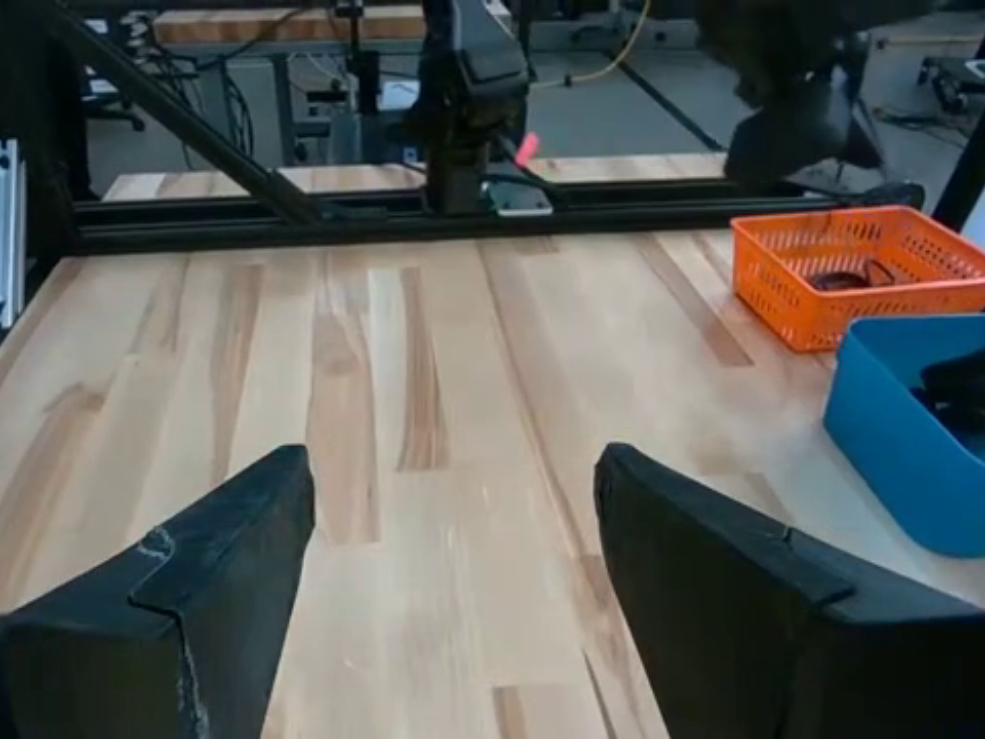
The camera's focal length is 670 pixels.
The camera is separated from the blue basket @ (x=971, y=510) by 30.7 centimeters.
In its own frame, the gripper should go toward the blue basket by 25.5 centimeters to the right and 11.6 centimeters down.
